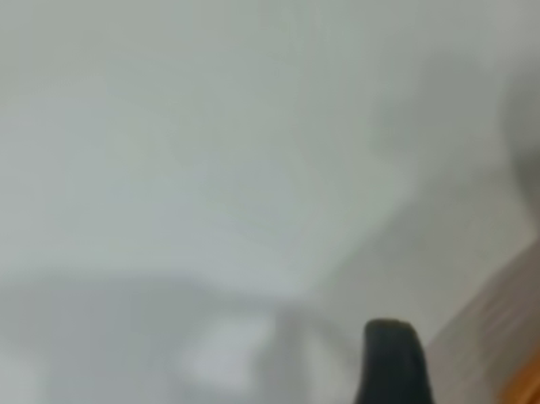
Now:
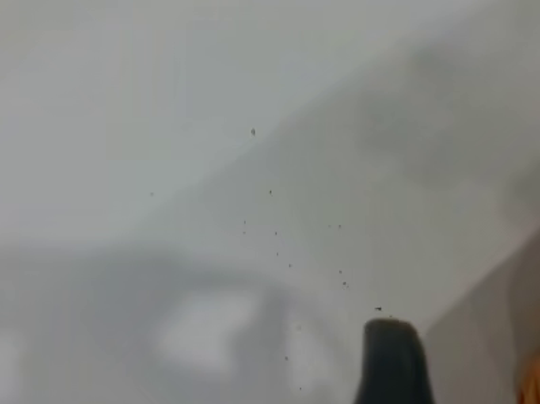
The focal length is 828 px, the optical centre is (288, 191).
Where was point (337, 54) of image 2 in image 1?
[312, 95]
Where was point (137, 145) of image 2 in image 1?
[113, 194]
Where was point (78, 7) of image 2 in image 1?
[50, 59]
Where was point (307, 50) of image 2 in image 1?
[281, 92]
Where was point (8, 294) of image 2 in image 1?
out of view
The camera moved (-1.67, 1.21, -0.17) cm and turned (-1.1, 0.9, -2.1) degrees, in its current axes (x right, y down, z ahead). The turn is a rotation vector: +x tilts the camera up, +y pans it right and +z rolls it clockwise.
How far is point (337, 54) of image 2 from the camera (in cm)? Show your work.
In image 1: (312, 95)
Lens distortion: small
With the camera's turn undone = (312, 95) rotated by (1.1, -0.9, 2.1) degrees = (303, 80)
Disparity in x = 303 - 337 = -34 px
Pixels from centre = 303 - 288 = 15 px
Depth = (focal length * move right - pixels from centre * move ahead) / disparity = (828 * (-1.67) - 15 * (-0.17)) / (-34) = (-1382.76 - (-2.55)) / (-34) = -1380.21 / (-34) = 40.6 cm
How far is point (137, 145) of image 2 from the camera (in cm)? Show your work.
In image 1: (113, 194)
Lens distortion: small
With the camera's turn undone = (113, 194) rotated by (1.1, -0.9, 2.1) degrees = (100, 171)
Disparity in x = 100 - 137 = -37 px
Pixels from centre = 100 - 288 = -188 px
Depth = (focal length * move right - pixels from centre * move ahead) / disparity = (828 * (-1.67) - (-188) * (-0.17)) / (-37) = (-1382.76 - 31.96) / (-37) = -1414.72 / (-37) = 38.2 cm
